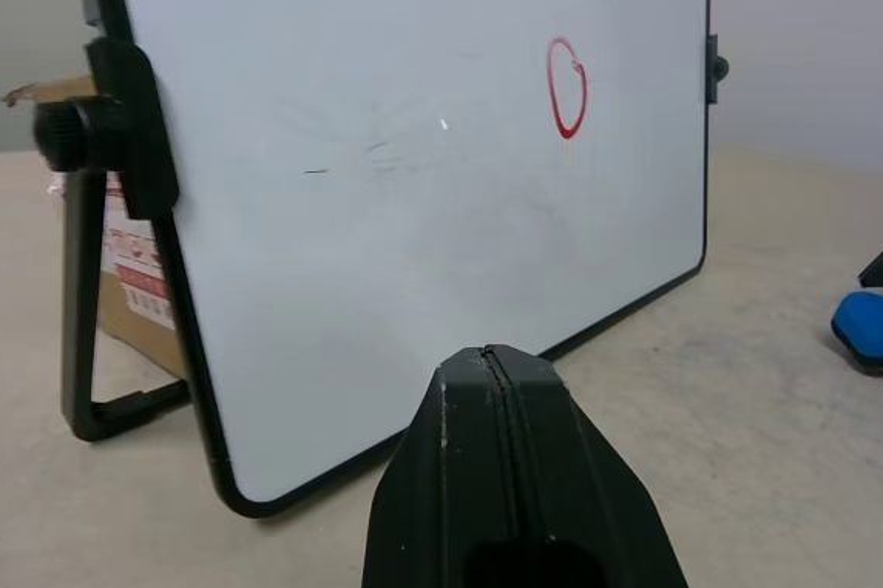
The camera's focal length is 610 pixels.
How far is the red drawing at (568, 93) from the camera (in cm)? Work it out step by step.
Physical span ≈ 3.6 cm
Edge pixels: (568, 39), (568, 138)
Span in the image = 138 − 39 = 99 px
Distance = focal length × physical span ÷ span in the image = 610 × 3.6 ÷ 99 = 22.2 cm
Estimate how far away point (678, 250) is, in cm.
31.0
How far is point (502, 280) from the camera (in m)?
0.215
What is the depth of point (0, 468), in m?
0.199
